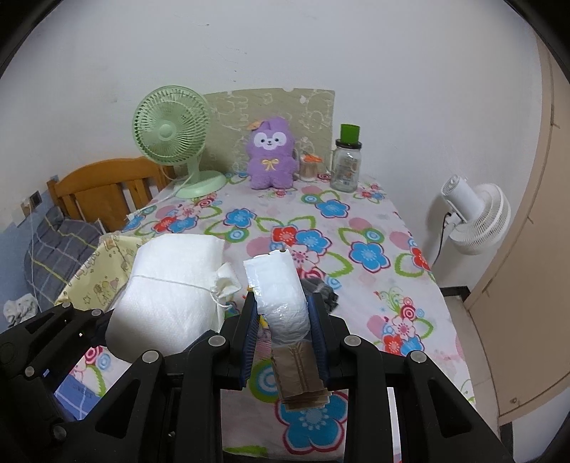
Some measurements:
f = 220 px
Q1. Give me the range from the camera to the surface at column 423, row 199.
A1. 716 millimeters

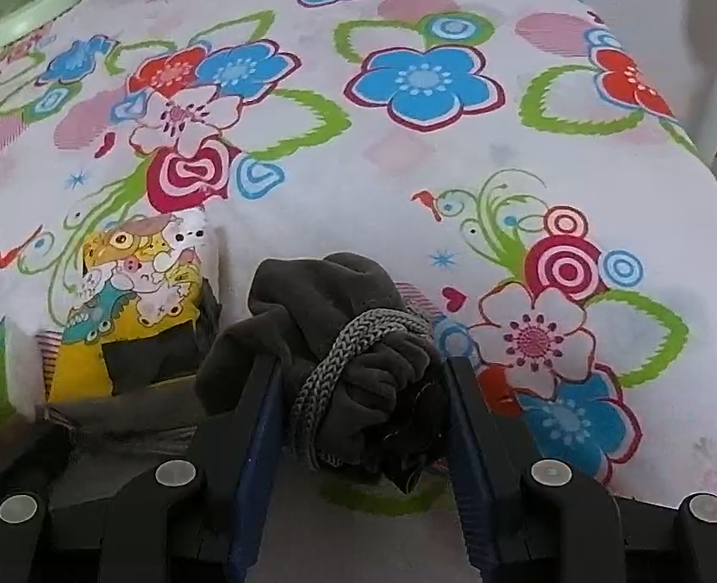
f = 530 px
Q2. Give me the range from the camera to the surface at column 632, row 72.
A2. 246 millimeters

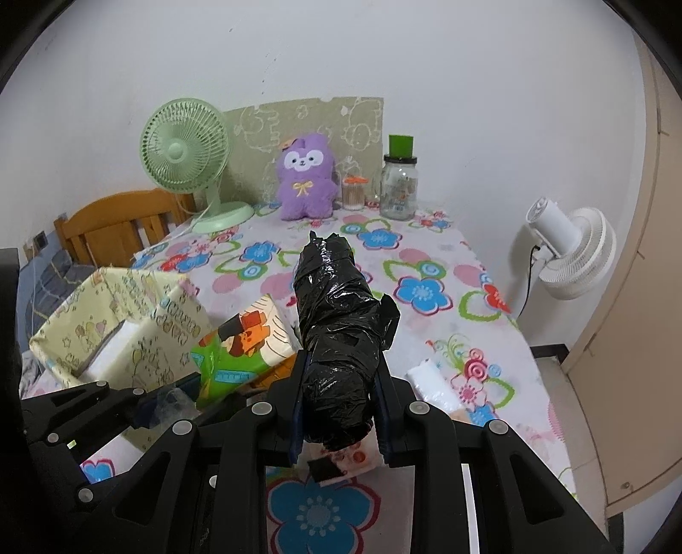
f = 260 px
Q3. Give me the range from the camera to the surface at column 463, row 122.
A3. 509 millimeters

